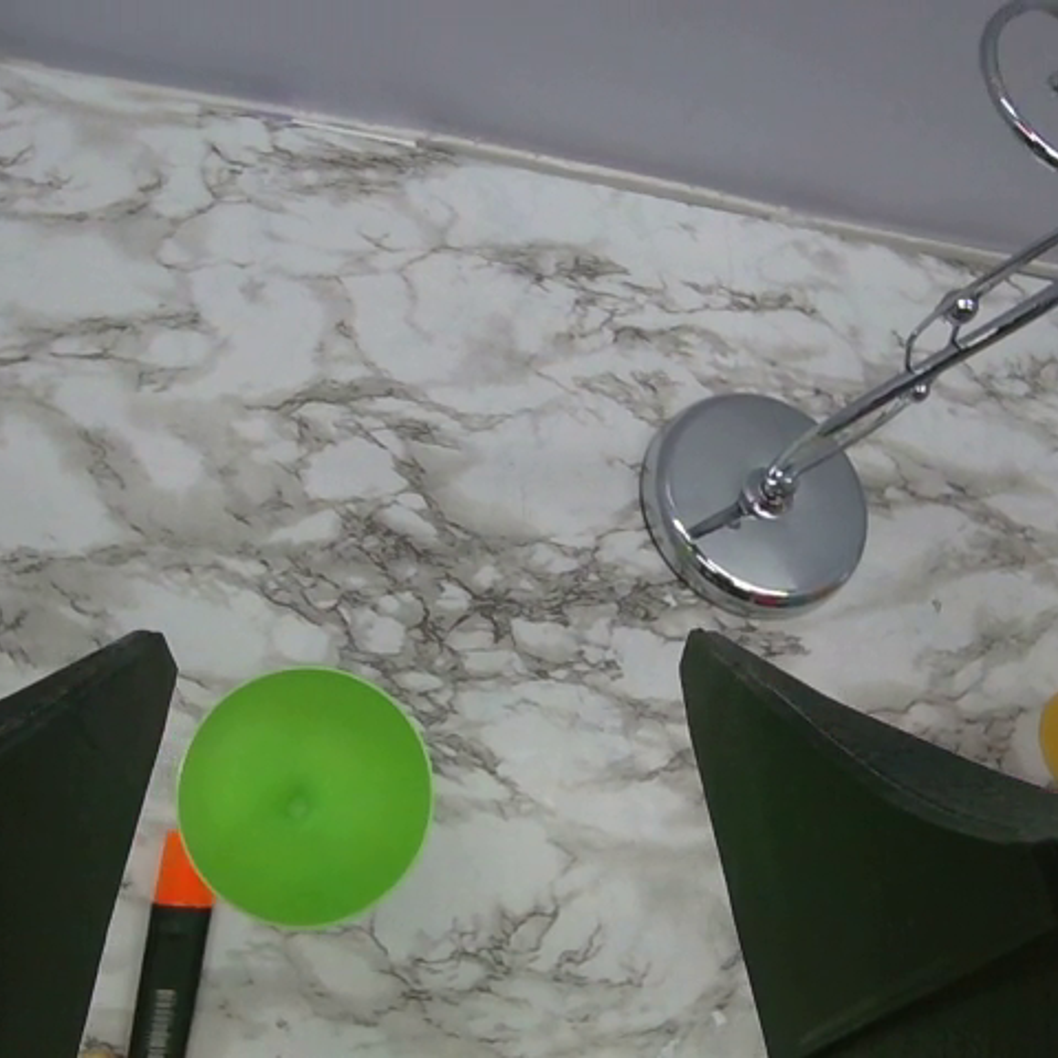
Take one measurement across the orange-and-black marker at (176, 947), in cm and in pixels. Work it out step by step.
Physical span ≈ 2.6 cm
Opposite edges: (147, 943), (204, 952)
Span in pixels = √((204 - 147)² + (952 - 943)²) = 58 px
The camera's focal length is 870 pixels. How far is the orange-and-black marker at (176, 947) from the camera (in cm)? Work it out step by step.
Depth = focal length × physical span / span in pixels = 870 × 2.6 / 58 = 39.0 cm
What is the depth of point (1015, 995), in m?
0.06
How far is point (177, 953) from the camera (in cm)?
39.0
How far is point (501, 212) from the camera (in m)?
0.59
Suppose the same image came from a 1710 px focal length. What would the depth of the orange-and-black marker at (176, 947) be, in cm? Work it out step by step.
Depth = focal length × physical span / span in pixels = 1710 × 2.6 / 58 = 76.7 cm
